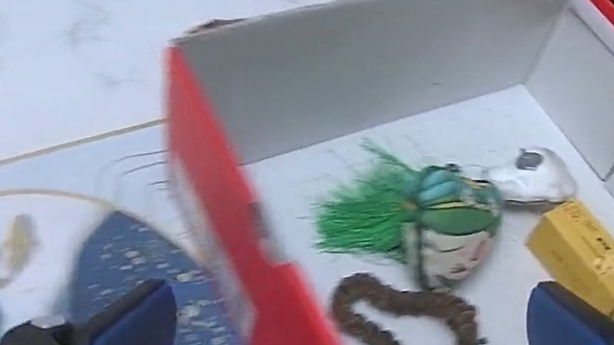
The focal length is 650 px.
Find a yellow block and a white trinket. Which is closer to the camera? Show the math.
Yellow block: pixel (589, 259), depth ≈ 35.4 cm
White trinket: pixel (532, 176), depth ≈ 39.4 cm
Compare the depths: 35.4 < 39.4
Closer: yellow block
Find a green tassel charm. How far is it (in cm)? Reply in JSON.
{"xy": [423, 220], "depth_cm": 32.2}
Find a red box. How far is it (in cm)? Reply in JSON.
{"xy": [231, 242], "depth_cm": 27.7}
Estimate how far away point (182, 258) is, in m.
0.34
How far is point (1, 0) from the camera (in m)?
0.43
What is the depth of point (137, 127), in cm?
38.6
